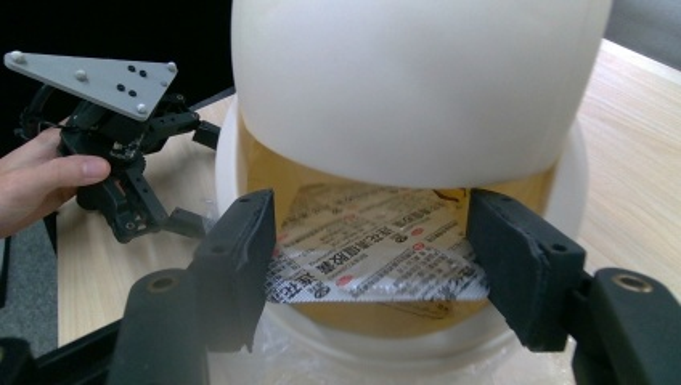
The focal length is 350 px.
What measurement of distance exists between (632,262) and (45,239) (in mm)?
1547

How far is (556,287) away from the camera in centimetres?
6.5

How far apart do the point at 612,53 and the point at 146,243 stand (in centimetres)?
51.2

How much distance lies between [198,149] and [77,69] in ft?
0.519

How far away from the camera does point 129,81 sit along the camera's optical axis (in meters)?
0.231

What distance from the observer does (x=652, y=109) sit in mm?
325

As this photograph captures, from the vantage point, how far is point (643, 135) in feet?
1.011

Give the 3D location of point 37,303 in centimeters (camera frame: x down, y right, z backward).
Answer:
(34.0, -91.7, -105.2)

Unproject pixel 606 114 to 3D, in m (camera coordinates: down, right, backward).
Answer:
(-0.073, 0.252, -0.328)

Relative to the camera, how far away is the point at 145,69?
24.4 cm

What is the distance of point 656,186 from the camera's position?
0.277 metres

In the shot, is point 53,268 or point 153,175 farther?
point 53,268

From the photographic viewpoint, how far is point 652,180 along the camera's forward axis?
0.280 m

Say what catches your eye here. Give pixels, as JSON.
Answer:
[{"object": "printed foil packet", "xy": [378, 259]}]

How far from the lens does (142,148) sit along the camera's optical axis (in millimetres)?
289

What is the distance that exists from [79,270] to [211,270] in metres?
0.306

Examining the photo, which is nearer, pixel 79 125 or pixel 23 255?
pixel 79 125

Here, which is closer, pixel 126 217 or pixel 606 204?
pixel 126 217
